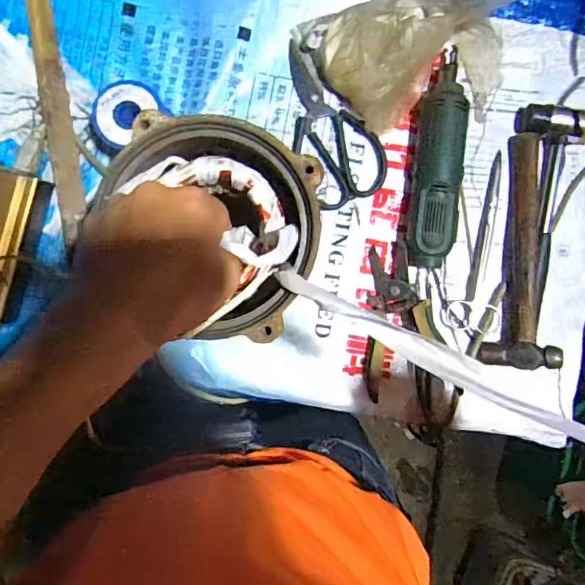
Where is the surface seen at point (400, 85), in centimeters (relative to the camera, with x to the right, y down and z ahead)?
(10.6, -20.4, 47.4)

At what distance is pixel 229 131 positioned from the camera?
0.327 meters

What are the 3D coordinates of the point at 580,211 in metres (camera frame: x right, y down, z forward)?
(0.309, -0.087, 0.516)

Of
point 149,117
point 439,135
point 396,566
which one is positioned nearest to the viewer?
point 149,117

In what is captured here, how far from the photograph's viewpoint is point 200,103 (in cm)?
50.8

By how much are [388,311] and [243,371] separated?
0.531ft

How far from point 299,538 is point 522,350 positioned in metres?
0.286

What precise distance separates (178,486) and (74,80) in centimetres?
39.7

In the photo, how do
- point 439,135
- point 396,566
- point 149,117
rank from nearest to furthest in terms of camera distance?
point 149,117
point 396,566
point 439,135

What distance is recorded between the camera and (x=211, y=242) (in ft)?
0.941

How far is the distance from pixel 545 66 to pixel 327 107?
0.788 ft

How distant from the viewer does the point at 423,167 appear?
1.595ft

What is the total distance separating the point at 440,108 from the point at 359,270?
18.2cm

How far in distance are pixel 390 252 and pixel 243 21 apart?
0.281 meters

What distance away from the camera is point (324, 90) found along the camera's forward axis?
0.514m

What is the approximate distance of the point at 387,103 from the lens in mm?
480

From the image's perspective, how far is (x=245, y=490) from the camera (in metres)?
0.373

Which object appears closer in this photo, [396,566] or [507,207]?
[396,566]

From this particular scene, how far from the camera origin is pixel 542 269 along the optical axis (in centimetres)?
50.6

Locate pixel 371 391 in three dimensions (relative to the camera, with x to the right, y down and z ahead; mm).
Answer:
(82, 100, 522)

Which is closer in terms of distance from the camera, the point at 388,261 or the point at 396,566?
the point at 396,566

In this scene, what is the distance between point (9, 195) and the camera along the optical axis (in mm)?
479

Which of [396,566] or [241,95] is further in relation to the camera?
[241,95]
